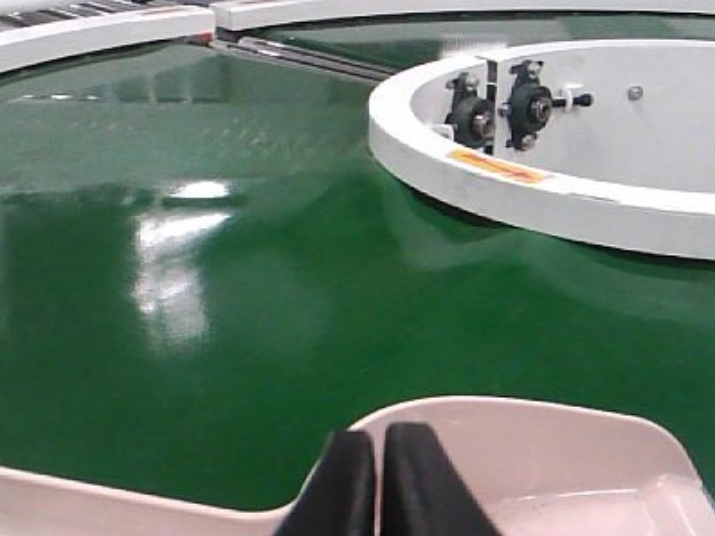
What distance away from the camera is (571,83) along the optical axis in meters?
1.071

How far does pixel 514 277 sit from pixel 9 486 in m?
0.361

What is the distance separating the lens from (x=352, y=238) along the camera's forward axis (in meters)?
0.619

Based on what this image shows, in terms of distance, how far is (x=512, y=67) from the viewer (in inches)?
40.10

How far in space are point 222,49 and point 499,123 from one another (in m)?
0.444

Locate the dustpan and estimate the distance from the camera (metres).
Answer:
[598, 500], 0.356 metres

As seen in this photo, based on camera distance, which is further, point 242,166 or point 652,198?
point 242,166

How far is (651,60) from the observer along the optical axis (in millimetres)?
1077

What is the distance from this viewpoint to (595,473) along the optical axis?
14.02 inches

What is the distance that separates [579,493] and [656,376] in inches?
4.52

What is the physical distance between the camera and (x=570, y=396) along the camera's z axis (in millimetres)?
433

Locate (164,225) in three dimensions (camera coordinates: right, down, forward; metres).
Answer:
(-0.139, -0.030, 0.643)

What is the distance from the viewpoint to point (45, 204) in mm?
684

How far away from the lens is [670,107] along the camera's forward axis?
1089mm

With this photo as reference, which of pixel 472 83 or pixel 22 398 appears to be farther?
pixel 472 83

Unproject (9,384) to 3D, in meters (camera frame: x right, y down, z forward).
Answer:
(-0.173, 0.058, 0.449)

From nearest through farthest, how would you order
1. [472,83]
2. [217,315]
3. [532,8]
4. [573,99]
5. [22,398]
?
[22,398] → [217,315] → [472,83] → [573,99] → [532,8]

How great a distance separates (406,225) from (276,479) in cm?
29.4
